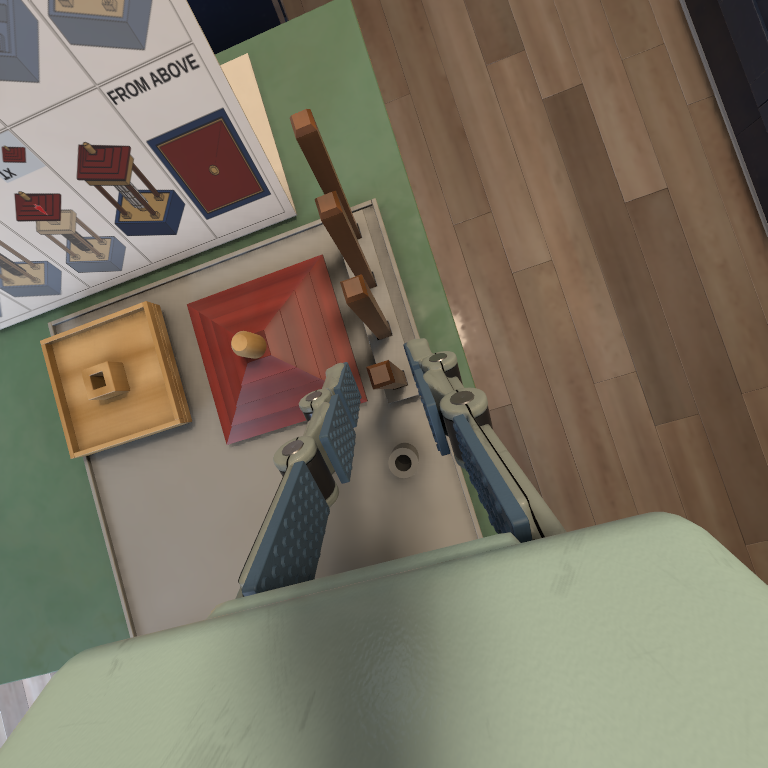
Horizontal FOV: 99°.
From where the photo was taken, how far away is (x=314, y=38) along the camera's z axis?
1.159 feet

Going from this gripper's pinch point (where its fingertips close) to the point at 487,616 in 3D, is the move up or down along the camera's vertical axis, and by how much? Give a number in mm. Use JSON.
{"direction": "down", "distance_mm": 25}

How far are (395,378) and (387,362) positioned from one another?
14 millimetres

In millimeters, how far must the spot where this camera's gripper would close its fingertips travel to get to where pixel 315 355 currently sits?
159

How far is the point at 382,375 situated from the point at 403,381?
0.090 meters

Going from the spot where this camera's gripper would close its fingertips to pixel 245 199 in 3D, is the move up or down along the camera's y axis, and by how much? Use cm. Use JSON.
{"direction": "up", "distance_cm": 18.6}

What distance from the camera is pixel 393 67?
47.81 inches

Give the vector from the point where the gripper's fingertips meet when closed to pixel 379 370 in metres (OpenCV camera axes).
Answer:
(-0.002, -0.009, 0.006)

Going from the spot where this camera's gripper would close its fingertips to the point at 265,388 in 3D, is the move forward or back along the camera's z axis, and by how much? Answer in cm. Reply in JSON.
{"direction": "forward", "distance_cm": 14.2}

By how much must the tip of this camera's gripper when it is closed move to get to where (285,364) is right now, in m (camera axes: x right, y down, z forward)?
(-0.090, -0.019, 0.131)

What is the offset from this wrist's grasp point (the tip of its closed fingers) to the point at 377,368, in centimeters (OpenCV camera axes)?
(-0.3, -1.0, 0.6)

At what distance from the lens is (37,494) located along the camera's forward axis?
388mm

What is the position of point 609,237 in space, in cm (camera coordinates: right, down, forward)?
(77.5, -50.3, 112.0)

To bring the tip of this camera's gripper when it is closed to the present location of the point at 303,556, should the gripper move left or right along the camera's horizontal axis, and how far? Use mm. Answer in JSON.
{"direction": "left", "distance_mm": 22}

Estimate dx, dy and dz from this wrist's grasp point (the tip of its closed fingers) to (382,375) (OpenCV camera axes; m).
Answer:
(0.000, -0.006, 0.006)

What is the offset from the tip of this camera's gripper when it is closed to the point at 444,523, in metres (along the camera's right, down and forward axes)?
(0.061, 0.137, 0.154)

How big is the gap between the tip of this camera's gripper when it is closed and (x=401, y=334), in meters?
0.150

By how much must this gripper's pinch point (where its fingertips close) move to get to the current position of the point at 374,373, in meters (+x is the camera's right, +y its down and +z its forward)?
(-0.004, -0.007, 0.006)

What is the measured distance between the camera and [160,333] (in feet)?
1.122
